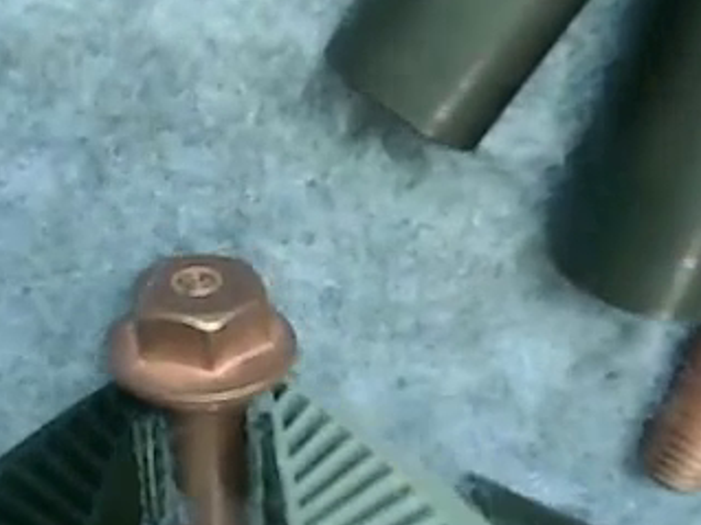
How far from the spot at <137, 438> is the copper bolt near <201, 328>? Answer in a sentence. -> The segment joining the copper bolt near <201, 328> and the spot at <137, 438> has a length of 20 mm.
Under 200 mm from the camera, the spot at <137, 438>? -> yes
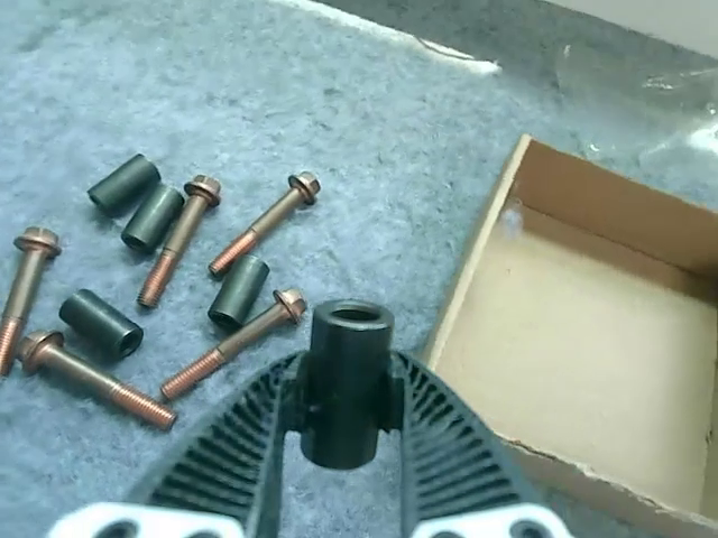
How far from the spot at <135, 25> is the spot at <82, 73>? Answer in a sentence. -> The segment joining the spot at <82, 73> and the spot at <135, 25> has a length of 54 mm.
Under 60 mm from the camera, the held sleeve near <350, 353>? -> no
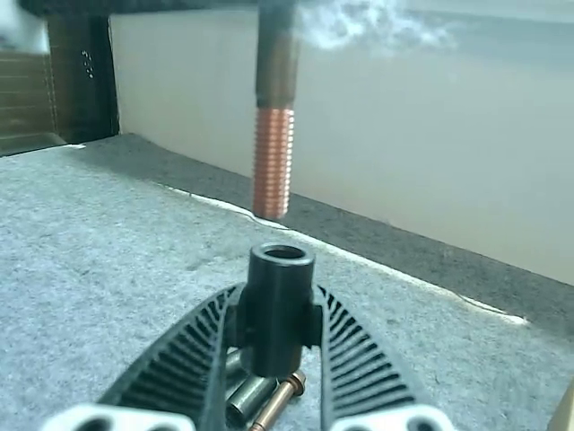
How far from the sleeve near <280, 270> is the table near <108, 243>? Answer in a sentence. -> The segment joining the table near <108, 243> and the sleeve near <280, 270> has a length of 355 mm.
Under 1000 mm from the camera, the spot at <378, 174>? -> yes
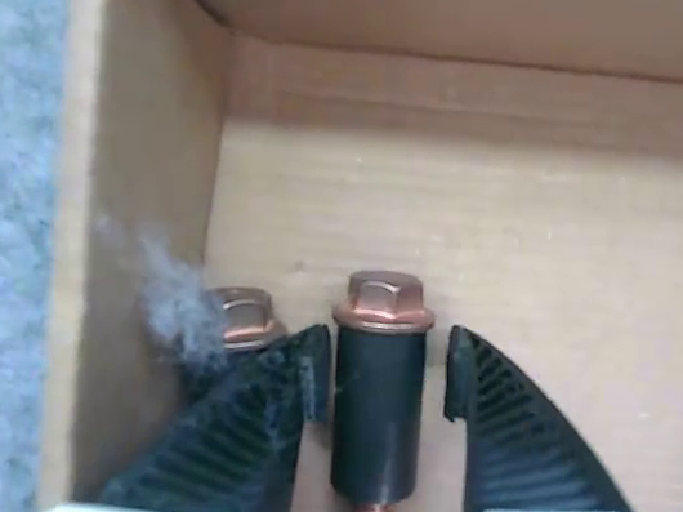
How far from the cardboard box near <468, 94> is the sleeved bolt near <378, 423>? Answer in a sentence. -> The segment joining the sleeved bolt near <378, 423> and the cardboard box near <468, 94> has a length of 71 mm.
Under 300 mm from the camera, the sleeved bolt near <378, 423>? -> yes
